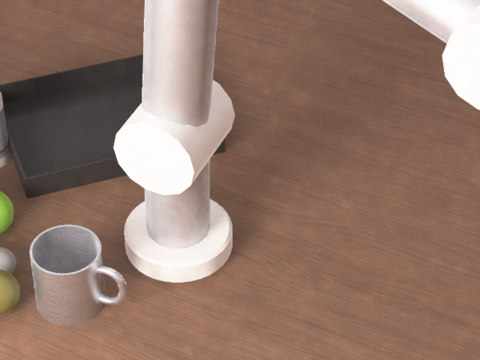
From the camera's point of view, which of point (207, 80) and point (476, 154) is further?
point (476, 154)

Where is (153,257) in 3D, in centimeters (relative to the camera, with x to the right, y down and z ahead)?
(-11.0, 9.8, 174.7)

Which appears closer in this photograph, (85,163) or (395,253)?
(395,253)

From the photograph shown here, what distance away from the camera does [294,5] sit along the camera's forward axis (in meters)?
2.221

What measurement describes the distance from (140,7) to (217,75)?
0.218m

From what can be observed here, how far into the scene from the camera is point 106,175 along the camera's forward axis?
190.2cm

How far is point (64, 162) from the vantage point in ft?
6.330

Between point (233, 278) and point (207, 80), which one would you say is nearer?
point (207, 80)

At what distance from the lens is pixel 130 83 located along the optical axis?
6.767 feet

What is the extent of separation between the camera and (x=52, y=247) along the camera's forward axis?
1724 millimetres

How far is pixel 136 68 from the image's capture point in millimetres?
2073

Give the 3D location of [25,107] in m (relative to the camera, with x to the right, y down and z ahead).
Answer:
(-0.315, -0.106, 2.019)

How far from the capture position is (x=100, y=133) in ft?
6.486

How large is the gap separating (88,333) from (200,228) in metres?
0.195

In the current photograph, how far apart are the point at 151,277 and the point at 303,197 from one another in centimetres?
25.2

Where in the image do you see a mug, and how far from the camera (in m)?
(72, 289), 1.663 m

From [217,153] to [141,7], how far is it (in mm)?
381

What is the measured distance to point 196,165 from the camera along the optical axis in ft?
5.339
